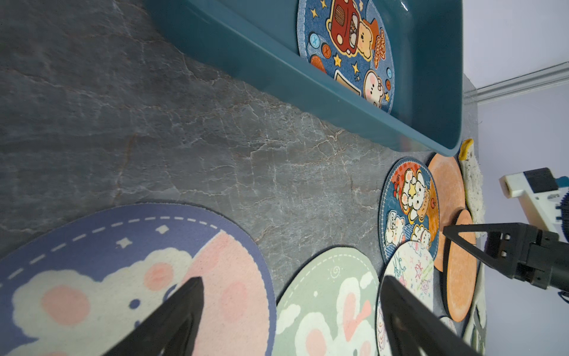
Operator: Find the distance between the spot at pixel 313,169 and the camera. Tell me briefly.
Robot: Looks like 204 millimeters.
Operator: Depth order question: does the spot at pixel 375,287 come after the spot at pixel 282,300 going away from the camera? (yes/no)
Robot: Yes
Operator: At what distance from the camera does the spot at pixel 145,334 appear? Tell me briefly.
Robot: Roughly 62 millimeters from the viewpoint.
